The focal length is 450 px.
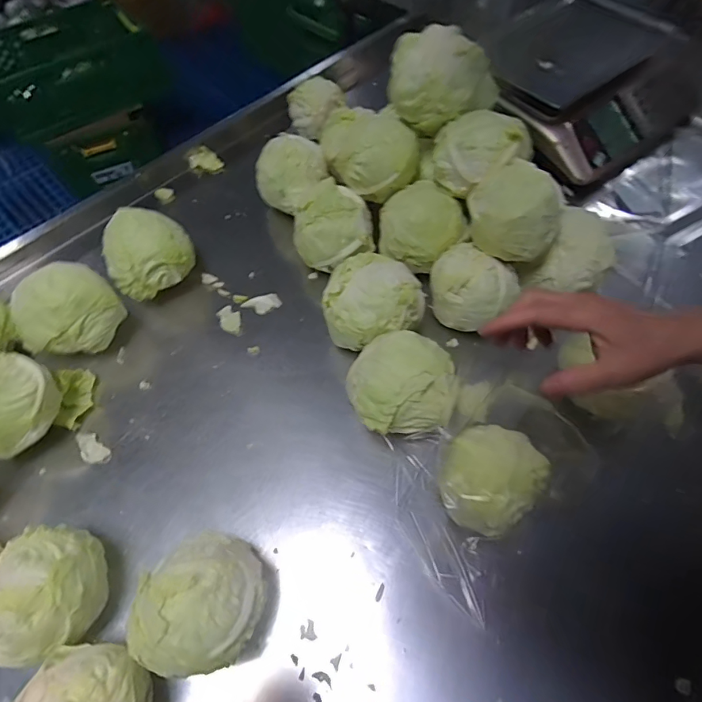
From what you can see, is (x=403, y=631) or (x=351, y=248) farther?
(x=351, y=248)

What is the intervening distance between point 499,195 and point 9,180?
2219 millimetres

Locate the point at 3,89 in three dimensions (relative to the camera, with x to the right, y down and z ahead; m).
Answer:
(-1.185, -0.891, 1.546)

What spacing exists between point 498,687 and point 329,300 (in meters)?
0.463

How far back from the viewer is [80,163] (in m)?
1.782

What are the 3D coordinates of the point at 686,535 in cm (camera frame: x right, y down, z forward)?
(37.9, 20.9, 51.4)

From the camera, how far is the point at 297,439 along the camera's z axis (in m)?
0.588

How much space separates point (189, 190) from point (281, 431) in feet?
1.706

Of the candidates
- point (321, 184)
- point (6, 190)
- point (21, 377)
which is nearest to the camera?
point (21, 377)

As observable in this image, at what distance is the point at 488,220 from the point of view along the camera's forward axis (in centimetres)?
56.0

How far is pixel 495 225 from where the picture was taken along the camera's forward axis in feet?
1.818

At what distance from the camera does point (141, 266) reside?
64.5 cm

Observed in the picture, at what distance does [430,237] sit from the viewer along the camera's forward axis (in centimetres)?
64.6

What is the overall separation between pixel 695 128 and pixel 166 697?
4.167 feet

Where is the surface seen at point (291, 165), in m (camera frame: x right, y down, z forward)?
(-0.093, -0.291, 0.711)

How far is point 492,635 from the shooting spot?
1.547 ft

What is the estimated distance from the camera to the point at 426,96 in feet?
1.972

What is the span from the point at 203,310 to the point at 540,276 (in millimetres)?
503

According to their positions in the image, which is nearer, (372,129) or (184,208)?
(372,129)

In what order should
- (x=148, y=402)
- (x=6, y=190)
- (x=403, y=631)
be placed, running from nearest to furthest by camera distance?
(x=403, y=631)
(x=148, y=402)
(x=6, y=190)

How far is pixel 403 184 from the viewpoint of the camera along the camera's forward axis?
2.215 ft

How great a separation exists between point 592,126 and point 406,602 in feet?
2.700
